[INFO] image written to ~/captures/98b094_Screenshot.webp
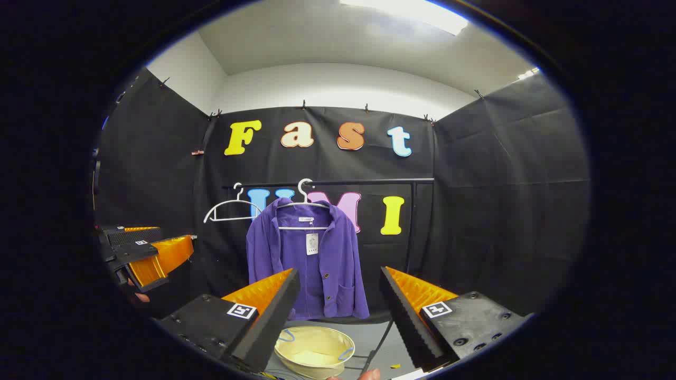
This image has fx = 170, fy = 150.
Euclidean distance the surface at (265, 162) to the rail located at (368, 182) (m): 0.812
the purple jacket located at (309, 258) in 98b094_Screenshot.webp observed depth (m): 0.606
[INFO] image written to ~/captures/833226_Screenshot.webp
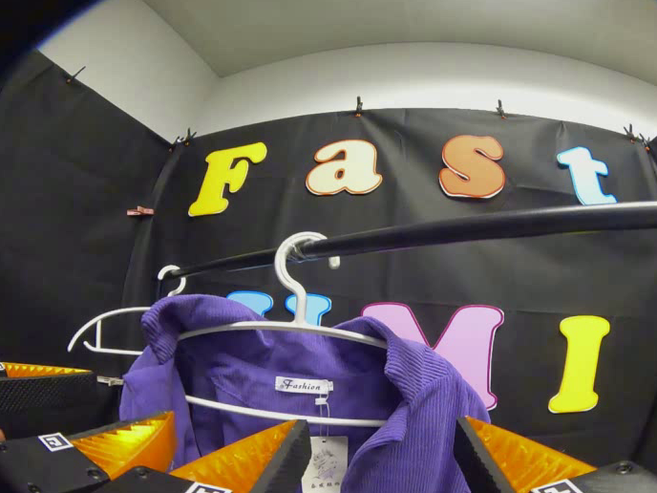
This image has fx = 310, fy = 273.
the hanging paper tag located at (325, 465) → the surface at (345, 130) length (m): 0.992
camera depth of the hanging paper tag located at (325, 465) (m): 0.241
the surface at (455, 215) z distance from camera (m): 0.749
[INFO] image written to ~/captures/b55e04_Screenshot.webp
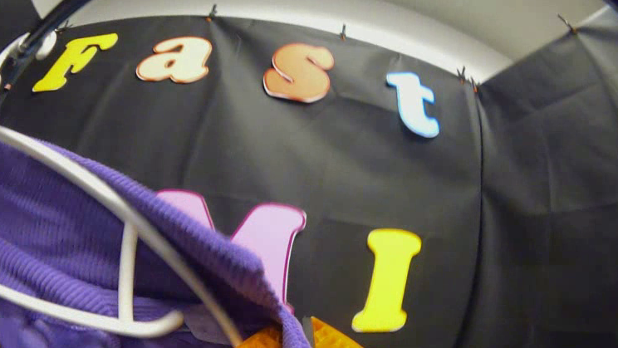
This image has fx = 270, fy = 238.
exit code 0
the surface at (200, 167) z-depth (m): 0.575
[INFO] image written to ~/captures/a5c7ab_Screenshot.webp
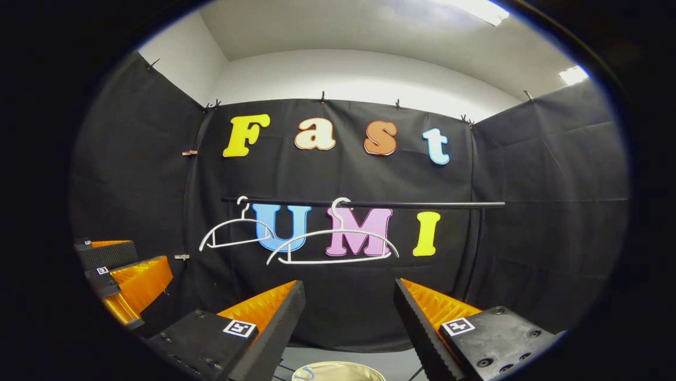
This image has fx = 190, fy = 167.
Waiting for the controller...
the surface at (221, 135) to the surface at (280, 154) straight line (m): 0.419
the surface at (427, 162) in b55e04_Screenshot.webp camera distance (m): 0.732
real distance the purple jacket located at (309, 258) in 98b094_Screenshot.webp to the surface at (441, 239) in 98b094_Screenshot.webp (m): 0.970
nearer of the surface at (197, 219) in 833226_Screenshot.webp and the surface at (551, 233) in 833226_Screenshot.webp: surface at (551, 233) in 833226_Screenshot.webp
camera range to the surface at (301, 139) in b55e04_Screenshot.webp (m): 0.662
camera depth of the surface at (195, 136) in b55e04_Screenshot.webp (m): 0.598
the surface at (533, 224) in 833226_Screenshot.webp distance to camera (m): 0.143
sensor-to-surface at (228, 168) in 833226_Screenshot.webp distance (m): 1.008
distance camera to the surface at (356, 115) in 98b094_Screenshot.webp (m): 1.141
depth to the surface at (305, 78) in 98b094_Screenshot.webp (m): 1.346
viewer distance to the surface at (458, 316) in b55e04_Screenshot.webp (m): 0.586
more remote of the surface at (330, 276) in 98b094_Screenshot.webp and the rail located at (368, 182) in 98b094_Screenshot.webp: surface at (330, 276) in 98b094_Screenshot.webp
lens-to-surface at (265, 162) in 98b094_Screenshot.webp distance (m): 1.031
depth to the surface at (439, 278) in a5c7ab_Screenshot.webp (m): 0.953
